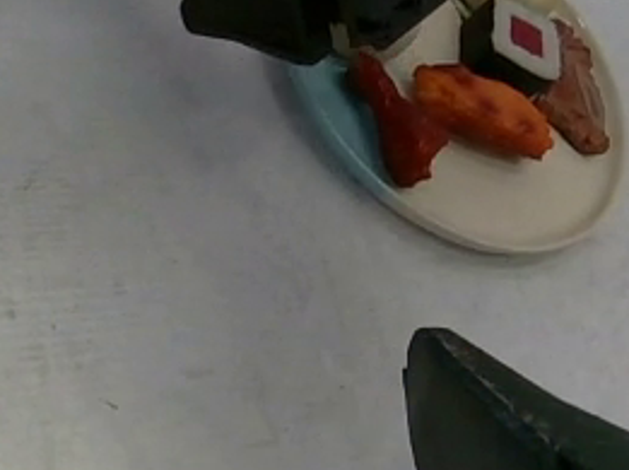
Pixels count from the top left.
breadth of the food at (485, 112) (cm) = 3.1
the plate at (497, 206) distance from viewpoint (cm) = 45.3
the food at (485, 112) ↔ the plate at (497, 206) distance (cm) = 4.7
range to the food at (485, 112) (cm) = 43.6
